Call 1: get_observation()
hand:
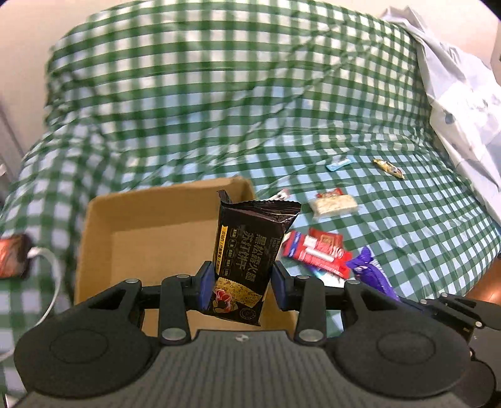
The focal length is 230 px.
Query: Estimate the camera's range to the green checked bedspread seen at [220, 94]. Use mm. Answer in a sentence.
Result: In this image, the depth of the green checked bedspread seen at [220, 94] is roughly 550 millimetres.
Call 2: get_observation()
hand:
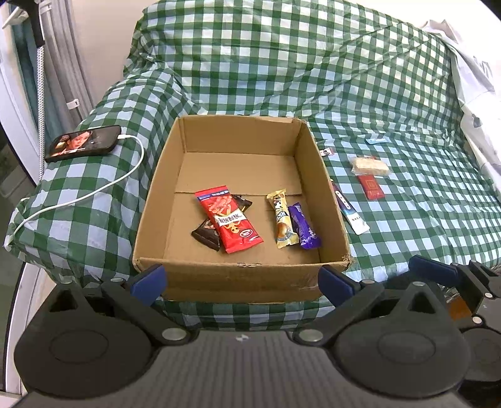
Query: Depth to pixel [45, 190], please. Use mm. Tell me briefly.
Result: Pixel [45, 190] lies at roughly 271 millimetres from the camera.
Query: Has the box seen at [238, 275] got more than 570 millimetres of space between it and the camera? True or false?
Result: false
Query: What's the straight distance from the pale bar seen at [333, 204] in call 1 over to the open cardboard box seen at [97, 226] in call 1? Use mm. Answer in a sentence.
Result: Between the pale bar seen at [333, 204] in call 1 and the open cardboard box seen at [97, 226] in call 1, the distance is 479 millimetres.
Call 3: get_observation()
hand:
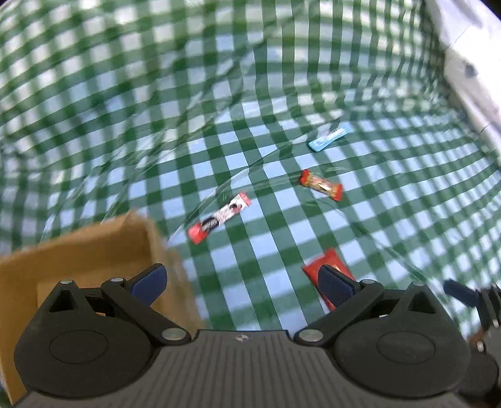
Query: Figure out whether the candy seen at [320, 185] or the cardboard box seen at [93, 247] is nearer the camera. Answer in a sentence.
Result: Of the candy seen at [320, 185] and the cardboard box seen at [93, 247], the one nearer the lens is the cardboard box.
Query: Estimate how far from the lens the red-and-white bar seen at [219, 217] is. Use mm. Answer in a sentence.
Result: From the viewpoint of this photo, the red-and-white bar seen at [219, 217] is 341 millimetres away.
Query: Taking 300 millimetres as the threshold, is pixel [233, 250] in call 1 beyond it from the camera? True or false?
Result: false
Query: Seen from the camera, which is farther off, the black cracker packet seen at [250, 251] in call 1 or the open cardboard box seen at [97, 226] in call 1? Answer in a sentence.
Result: In terms of distance to the camera, between the black cracker packet seen at [250, 251] in call 1 and the open cardboard box seen at [97, 226] in call 1 the larger belongs to the open cardboard box.
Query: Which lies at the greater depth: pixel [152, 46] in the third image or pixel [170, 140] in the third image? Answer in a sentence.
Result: Of pixel [152, 46] in the third image and pixel [170, 140] in the third image, the one sitting further away is pixel [170, 140] in the third image.
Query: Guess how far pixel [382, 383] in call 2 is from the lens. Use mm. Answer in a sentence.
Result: The camera sees pixel [382, 383] in call 2 at a depth of 35 millimetres.
